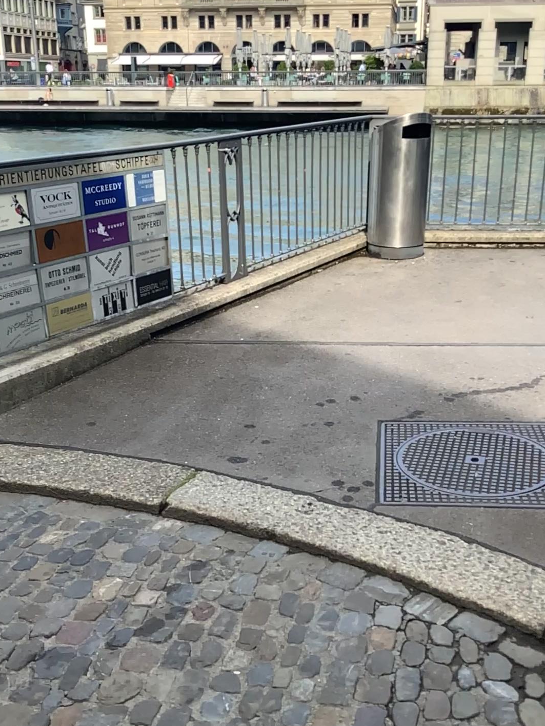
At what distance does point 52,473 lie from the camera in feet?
11.6

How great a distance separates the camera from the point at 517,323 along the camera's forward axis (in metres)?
4.81

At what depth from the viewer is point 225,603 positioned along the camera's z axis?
261 centimetres

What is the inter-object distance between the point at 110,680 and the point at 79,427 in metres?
1.80

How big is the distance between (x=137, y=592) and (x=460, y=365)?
7.74 feet

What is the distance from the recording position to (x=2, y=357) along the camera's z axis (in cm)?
430

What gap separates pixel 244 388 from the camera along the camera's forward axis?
426 cm

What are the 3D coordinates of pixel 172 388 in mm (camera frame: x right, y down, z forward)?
(-528, 136, 4292)

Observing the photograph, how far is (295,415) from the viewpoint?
3.94 metres

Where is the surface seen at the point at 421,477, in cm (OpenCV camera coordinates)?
(61, 47, 331)

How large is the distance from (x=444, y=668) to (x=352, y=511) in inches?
35.1

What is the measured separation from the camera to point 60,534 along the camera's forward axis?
10.2 ft

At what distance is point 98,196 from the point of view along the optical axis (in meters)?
4.75

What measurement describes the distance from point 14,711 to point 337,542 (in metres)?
1.22

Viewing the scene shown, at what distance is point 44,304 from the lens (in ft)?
15.0

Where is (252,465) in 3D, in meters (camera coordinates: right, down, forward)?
(-0.09, 0.44, 3.49)

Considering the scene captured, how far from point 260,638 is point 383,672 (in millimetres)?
388

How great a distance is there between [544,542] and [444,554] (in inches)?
14.0
